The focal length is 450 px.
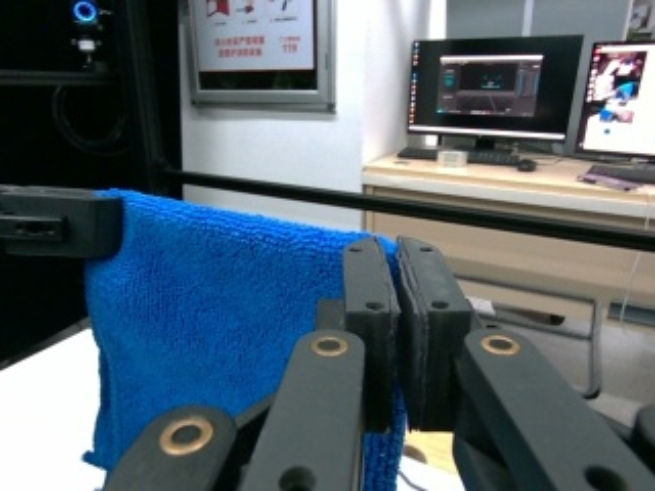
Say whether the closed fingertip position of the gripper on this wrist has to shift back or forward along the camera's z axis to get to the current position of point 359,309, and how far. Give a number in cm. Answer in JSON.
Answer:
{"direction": "back", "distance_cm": 3.5}

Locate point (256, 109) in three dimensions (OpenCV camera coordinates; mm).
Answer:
(-258, -503, 1653)

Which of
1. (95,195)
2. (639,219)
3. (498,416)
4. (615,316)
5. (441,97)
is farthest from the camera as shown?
(441,97)

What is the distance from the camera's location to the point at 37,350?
5.713 ft

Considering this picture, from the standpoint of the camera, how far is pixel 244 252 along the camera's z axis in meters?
0.156

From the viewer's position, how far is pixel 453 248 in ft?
4.822

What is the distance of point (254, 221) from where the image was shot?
15.5cm

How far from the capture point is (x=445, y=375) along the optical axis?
7.6 cm

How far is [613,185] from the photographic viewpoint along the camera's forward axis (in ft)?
3.976

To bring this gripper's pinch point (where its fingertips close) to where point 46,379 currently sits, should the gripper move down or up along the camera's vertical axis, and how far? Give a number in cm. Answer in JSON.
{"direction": "down", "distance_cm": 17.6}

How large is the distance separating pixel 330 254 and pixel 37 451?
544 millimetres

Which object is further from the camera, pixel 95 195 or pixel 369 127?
pixel 369 127

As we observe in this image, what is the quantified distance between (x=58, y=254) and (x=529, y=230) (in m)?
1.005

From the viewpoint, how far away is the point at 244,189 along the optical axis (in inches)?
55.56

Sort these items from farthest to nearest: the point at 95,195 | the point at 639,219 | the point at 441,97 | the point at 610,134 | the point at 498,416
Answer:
1. the point at 441,97
2. the point at 610,134
3. the point at 639,219
4. the point at 95,195
5. the point at 498,416

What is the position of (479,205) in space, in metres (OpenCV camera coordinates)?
(0.469, -0.122, 1.342)

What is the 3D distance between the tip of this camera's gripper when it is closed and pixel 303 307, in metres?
0.041

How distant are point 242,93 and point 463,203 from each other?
892mm

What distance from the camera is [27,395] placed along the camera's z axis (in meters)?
0.591

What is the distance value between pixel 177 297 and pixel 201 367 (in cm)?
2.9

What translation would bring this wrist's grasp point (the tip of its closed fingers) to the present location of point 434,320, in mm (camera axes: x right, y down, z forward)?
(4, 4, -40)

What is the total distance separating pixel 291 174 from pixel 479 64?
0.810m

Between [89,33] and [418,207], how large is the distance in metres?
1.181

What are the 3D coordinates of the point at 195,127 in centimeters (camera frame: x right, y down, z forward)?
(-53.3, -47.8, 182.4)

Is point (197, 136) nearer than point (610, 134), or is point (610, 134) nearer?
point (610, 134)

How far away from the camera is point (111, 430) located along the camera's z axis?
0.208 meters

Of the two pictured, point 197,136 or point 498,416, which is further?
point 197,136
